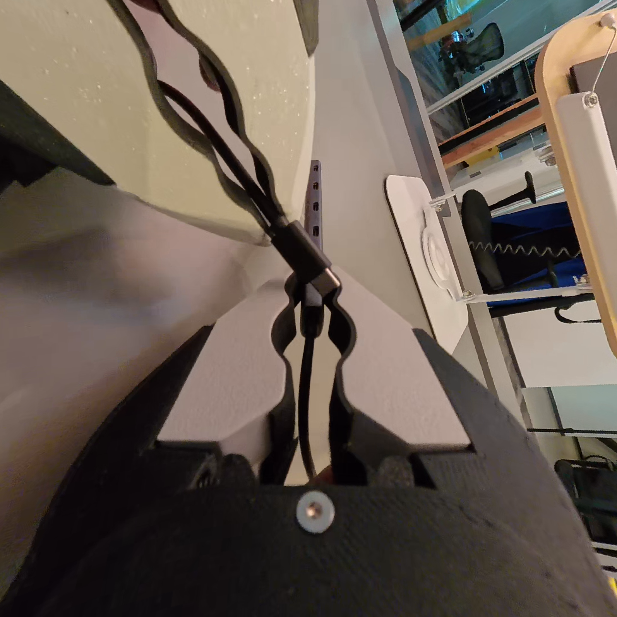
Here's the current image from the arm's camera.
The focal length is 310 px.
The camera sees the usb-c plug seen at <313, 264> at a depth of 0.11 m.
The camera sees the spot at <139, 74> at a depth of 0.07 m.
The camera sees the spot at <349, 260> at a depth of 0.25 m.
The camera sees the spot at <334, 30> at a depth of 0.33 m.
The camera sees the spot at <398, 84> at a depth of 0.48 m.
